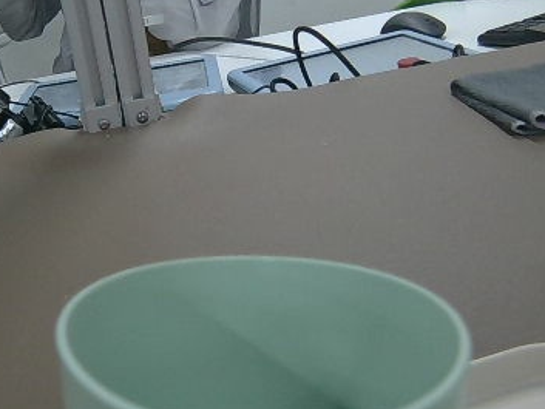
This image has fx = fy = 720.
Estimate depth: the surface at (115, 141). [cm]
About 58.2 centimeters.
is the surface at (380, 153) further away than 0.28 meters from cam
yes
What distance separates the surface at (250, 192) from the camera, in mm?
Maybe 471 millimeters.
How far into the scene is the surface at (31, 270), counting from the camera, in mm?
Approximately 401 millimeters.
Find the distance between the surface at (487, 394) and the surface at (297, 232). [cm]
They're about 16.1 centimeters apart.
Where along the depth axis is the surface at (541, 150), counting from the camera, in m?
The depth is 0.490 meters.
